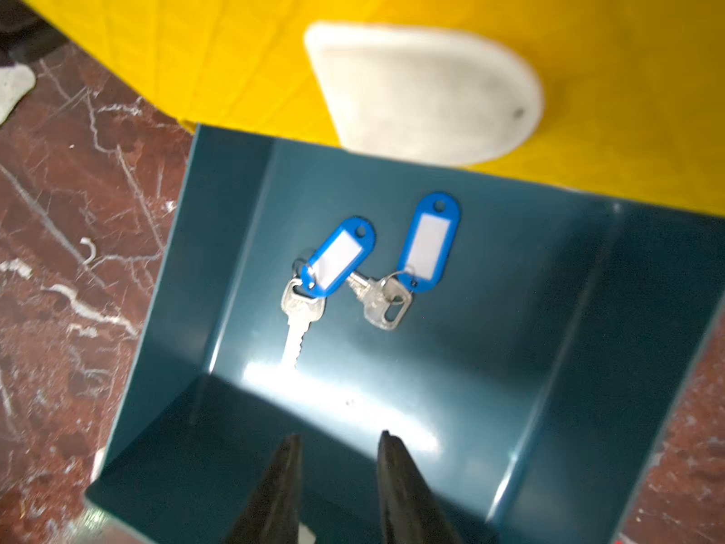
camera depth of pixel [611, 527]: 111 mm.
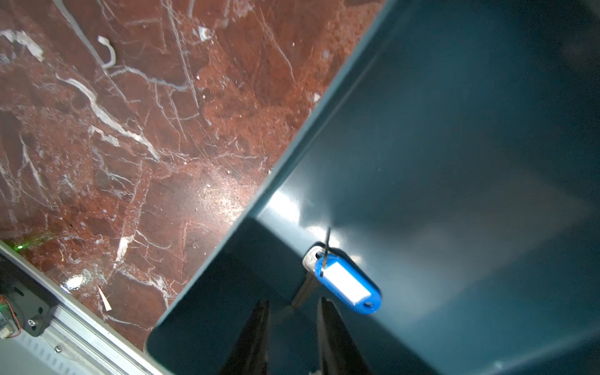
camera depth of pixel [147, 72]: 193 mm.
